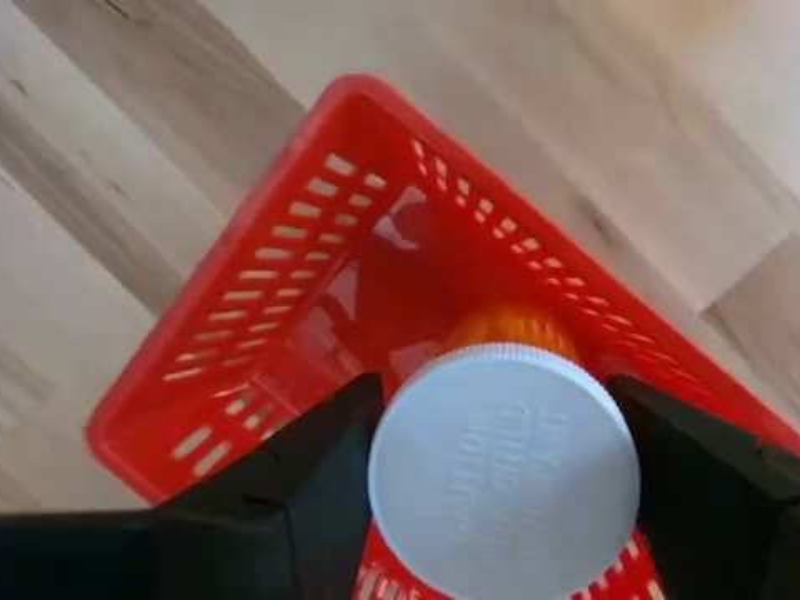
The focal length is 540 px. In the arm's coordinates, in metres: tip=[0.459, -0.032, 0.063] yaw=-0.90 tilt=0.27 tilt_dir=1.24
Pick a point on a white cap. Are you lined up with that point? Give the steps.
White cap: pixel (395, 472)
Where the gripper would land: (504, 392)
Offset right in the picture ≈ -0.016 m
Offset up in the picture ≈ -0.005 m
Picture right, in the arm's axes = (cos(yaw), sin(yaw)) = (cos(-0.90), sin(-0.90)) = (0.622, -0.783)
Picture up, in the arm's axes = (-sin(yaw), cos(yaw)) = (0.783, 0.622)
Move = offset right * picture right + offset up * picture up = -0.016 * (0.622, -0.783) + (-0.005) * (0.783, 0.622) = (-0.014, 0.009) m
Target = tip + move = (0.459, -0.032) + (-0.014, 0.009) = (0.445, -0.023) m
Length of the move = sqrt((-0.014)^2 + 0.009^2) = 0.017 m
Lined up (within 0.02 m)? 0.017 < 0.02, so yes
